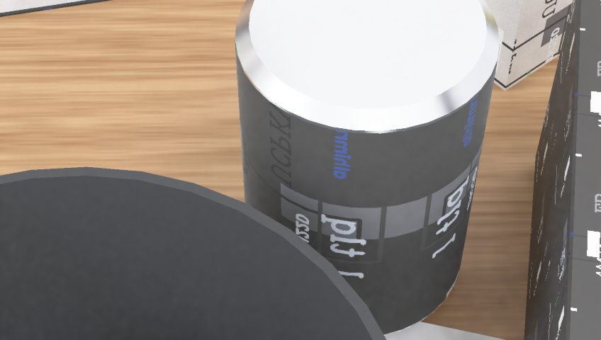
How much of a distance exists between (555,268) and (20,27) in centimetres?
26.4

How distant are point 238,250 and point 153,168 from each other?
130 mm

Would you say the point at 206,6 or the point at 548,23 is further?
the point at 206,6

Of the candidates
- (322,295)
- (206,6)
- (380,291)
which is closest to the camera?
(322,295)

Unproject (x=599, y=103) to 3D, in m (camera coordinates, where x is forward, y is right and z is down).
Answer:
(0.328, 0.085, -0.019)

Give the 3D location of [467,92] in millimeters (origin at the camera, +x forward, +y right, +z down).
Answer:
(307, 44, -21)

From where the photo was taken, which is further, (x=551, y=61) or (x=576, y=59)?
(x=551, y=61)

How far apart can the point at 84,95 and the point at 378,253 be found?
0.17 meters

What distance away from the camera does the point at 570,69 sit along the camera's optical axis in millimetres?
350

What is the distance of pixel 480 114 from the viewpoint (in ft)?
1.05

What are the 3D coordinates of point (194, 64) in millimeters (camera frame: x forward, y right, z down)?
(468, -43, -43)

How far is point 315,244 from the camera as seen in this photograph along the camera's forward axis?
1.126 feet

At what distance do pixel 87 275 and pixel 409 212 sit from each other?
96 mm

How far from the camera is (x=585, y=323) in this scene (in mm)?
281

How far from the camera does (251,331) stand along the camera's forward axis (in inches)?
13.25

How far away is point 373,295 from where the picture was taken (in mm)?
360

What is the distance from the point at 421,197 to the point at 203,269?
0.07 meters

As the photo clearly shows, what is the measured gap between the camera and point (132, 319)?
0.35 metres

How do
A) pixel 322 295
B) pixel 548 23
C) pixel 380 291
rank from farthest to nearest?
pixel 548 23
pixel 380 291
pixel 322 295

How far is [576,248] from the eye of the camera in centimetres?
29.5

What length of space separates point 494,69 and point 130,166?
0.17 metres

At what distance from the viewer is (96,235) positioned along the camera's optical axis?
0.32 m
